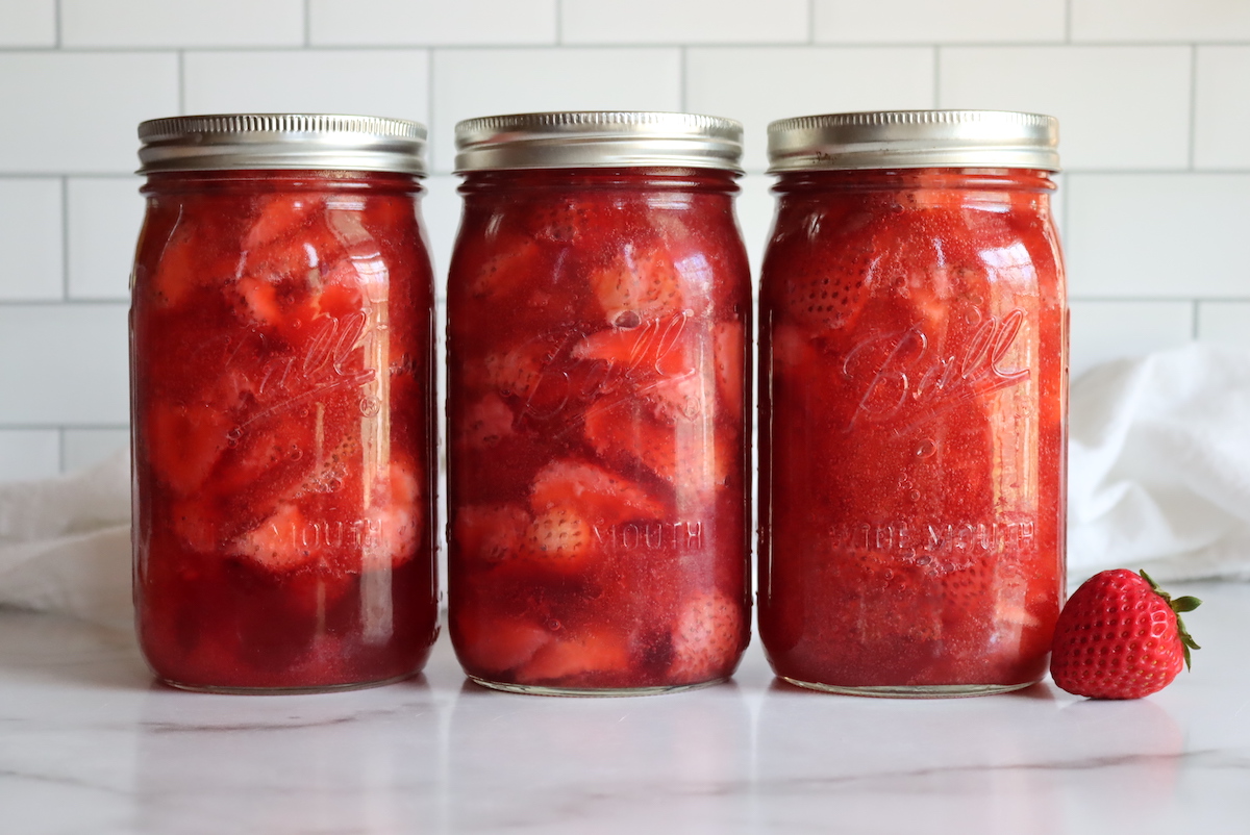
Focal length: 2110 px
- How long is the jar lid at column 914, row 141 in actual size? A rough figure will do. Reply in plain English.
- Around 0.09 m long.
- Is the breadth of the mason jar at column 914, row 401 smaller than 0.2 m?
- yes
- What would the mason jar at column 914, row 401 measure tip to tip? A rough figure will do. Reply in plain English.
- Probably 0.18 m.
- what's the real distance the mason jar at column 914, row 401 to the jar lid at column 914, row 141
A rough figure will do. Reply in plain English.
- Approximately 0.08 m.
